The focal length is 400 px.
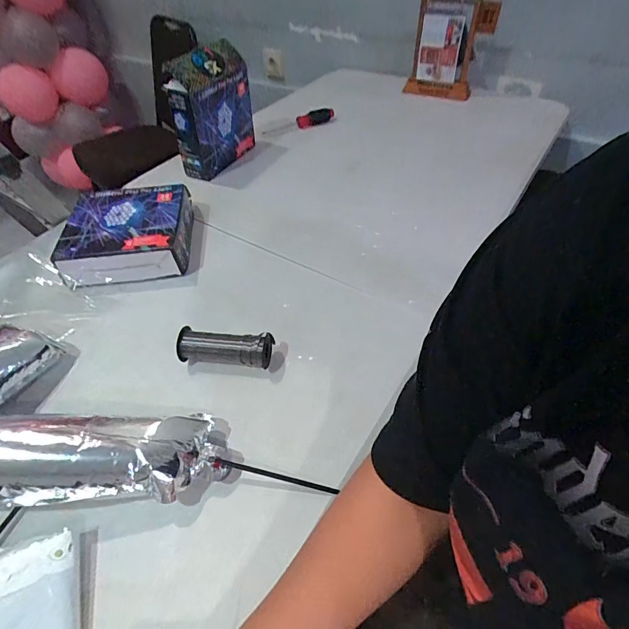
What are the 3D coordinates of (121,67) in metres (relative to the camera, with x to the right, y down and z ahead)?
(-1.031, -1.319, 2.130)

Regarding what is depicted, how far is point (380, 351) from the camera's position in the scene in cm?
56.0

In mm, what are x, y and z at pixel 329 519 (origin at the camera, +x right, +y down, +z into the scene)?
(12, 164, 319)

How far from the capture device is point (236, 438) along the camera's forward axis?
1.573ft

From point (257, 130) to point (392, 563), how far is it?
0.923 m

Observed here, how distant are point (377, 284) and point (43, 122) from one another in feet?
6.768

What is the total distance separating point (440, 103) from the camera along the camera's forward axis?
3.589 feet

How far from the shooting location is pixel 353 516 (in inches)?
12.28

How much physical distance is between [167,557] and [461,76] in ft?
3.900

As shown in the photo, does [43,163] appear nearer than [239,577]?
No

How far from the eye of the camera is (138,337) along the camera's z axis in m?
0.591

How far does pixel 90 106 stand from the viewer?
1.908 m

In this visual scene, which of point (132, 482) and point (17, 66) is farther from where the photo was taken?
point (17, 66)

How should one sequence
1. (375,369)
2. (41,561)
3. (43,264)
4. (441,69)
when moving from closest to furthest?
(41,561) < (375,369) < (43,264) < (441,69)

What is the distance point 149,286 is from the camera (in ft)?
2.187

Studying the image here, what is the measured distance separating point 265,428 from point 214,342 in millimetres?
133

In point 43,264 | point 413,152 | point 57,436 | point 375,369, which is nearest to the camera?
point 57,436

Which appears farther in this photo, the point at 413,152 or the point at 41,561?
the point at 413,152

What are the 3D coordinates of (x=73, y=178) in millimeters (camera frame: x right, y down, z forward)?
(-1064, -602, 1760)

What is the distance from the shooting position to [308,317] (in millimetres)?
598

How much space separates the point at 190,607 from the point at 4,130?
7.140ft

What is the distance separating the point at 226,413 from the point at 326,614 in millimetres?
259

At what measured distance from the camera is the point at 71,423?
1.417 ft
